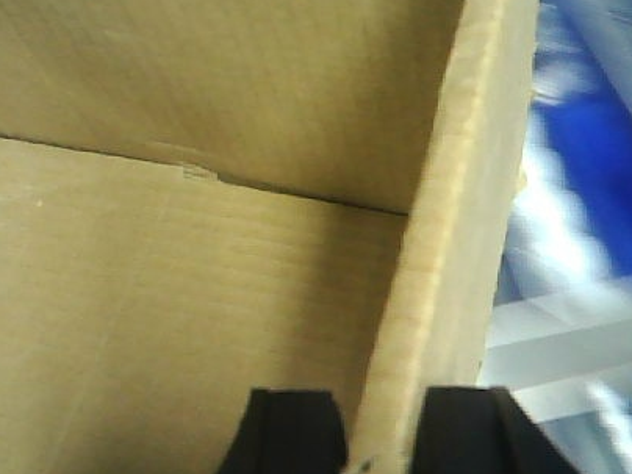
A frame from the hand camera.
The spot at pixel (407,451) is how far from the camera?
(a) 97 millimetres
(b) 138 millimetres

(a) 97 millimetres

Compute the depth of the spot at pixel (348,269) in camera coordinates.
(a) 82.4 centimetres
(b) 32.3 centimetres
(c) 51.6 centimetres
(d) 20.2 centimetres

(b) 32.3 centimetres

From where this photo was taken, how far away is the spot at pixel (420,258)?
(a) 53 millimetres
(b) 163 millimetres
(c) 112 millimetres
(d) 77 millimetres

(c) 112 millimetres

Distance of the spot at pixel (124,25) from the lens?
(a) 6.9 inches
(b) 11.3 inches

(b) 11.3 inches

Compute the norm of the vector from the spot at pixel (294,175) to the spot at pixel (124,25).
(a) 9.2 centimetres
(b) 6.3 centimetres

(a) 9.2 centimetres

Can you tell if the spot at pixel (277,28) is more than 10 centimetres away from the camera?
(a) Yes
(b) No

(a) Yes

